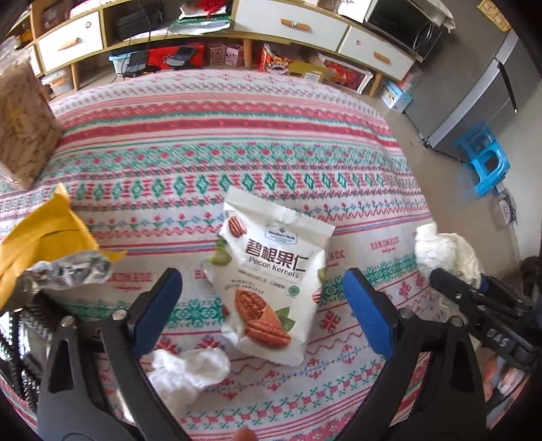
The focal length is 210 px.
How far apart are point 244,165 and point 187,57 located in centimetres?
75.9

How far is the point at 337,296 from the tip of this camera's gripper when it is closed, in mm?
61

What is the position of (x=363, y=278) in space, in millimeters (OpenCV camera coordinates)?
(52, 34, 95)

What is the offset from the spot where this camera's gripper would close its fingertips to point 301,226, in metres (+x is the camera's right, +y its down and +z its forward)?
(0.026, -0.027, 0.002)

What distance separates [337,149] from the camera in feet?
0.651

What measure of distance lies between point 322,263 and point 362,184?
4.15 inches

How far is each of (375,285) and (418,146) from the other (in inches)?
46.97

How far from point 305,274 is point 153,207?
0.113m

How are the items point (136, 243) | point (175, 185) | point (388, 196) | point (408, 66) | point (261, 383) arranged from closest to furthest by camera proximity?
point (261, 383) < point (136, 243) < point (175, 185) < point (388, 196) < point (408, 66)

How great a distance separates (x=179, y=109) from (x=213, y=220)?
124 millimetres

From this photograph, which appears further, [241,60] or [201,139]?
[241,60]

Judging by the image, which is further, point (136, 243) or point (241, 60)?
point (241, 60)

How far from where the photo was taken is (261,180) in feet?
0.535

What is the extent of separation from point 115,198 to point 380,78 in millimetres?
1317

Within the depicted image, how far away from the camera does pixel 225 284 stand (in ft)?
0.394

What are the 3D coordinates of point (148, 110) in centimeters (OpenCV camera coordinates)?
(-11.5, -10.5, 16.9)

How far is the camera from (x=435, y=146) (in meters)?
0.863

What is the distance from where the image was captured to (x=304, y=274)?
12.5 cm

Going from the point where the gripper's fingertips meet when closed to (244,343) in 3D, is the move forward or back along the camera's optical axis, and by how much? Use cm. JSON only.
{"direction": "back", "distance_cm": 2.9}

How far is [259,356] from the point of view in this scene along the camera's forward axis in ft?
0.328

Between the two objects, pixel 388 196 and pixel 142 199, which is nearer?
pixel 142 199

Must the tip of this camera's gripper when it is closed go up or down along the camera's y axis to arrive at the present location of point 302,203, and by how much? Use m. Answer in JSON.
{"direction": "up", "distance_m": 0.043}

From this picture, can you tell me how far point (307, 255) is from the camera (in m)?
0.127

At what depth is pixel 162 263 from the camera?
0.401 feet

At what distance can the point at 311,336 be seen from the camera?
12.1 cm

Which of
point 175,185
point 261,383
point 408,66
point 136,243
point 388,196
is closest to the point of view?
point 261,383

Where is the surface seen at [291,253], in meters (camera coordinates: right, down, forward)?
(0.018, 0.024, 0.125)
